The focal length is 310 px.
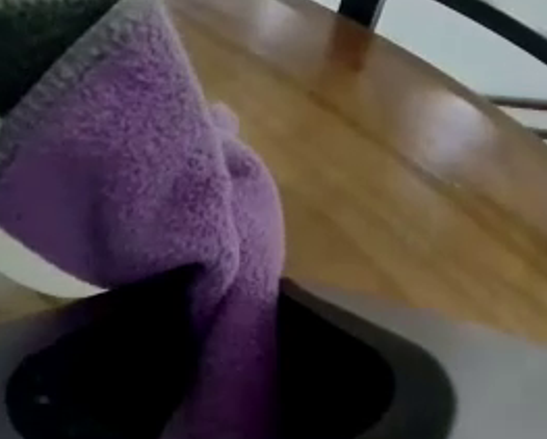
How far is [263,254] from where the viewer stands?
0.101m

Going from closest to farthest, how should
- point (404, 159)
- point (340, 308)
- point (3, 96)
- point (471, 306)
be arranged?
1. point (3, 96)
2. point (340, 308)
3. point (471, 306)
4. point (404, 159)

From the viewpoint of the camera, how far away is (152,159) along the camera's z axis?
0.075 m

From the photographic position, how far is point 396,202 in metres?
0.216

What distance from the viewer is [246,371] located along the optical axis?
9.7cm

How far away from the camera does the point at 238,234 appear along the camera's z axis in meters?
0.098

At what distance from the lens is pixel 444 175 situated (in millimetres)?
234

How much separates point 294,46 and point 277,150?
0.456 ft

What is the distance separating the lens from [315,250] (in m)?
0.192

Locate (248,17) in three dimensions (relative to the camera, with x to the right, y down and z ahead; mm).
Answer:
(-24, -222, 298)

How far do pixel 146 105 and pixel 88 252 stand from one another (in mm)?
46

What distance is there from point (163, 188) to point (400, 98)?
0.848 ft

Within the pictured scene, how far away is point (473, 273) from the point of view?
0.200 metres

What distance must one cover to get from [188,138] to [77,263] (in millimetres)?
49

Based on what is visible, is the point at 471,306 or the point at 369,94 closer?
the point at 471,306

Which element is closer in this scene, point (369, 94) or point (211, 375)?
point (211, 375)

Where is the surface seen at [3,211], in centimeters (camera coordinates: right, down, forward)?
(-6.8, 0.2, 6.4)

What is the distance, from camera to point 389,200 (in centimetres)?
21.6

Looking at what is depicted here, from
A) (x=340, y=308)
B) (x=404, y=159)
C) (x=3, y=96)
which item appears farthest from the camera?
(x=404, y=159)

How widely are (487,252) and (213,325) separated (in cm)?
20.1

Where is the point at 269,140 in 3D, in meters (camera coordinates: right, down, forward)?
(-0.002, -0.057, 0.223)

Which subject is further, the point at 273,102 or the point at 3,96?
the point at 273,102

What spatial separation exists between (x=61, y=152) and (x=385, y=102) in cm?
26.6
